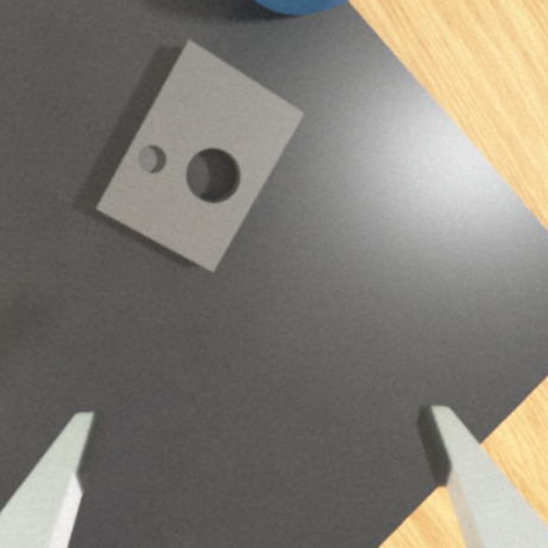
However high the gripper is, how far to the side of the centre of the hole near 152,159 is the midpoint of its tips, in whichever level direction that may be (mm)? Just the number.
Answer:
64
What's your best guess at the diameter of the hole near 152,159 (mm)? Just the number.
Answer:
13
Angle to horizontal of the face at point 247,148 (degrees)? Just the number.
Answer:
0
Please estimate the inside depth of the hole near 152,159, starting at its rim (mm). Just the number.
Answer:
7
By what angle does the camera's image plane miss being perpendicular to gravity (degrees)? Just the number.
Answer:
16
